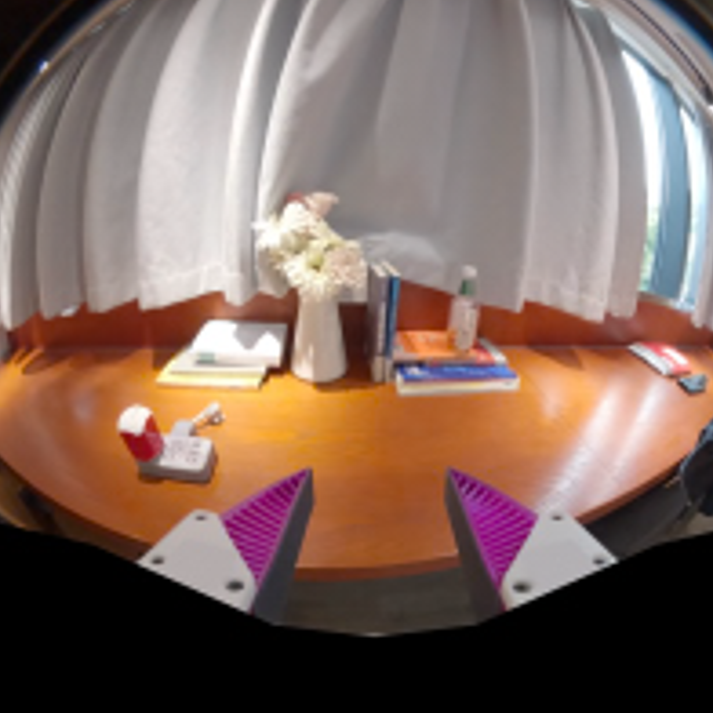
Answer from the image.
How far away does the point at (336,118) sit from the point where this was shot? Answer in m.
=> approx. 0.586 meters
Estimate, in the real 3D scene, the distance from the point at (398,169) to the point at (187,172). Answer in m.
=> approx. 0.502 meters
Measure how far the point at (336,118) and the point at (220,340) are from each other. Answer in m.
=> approx. 0.598 meters
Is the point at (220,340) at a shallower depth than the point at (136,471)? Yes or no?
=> no
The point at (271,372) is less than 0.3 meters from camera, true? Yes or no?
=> no
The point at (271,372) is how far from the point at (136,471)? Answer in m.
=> approx. 0.401 meters
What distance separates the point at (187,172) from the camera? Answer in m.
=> approx. 0.566 meters
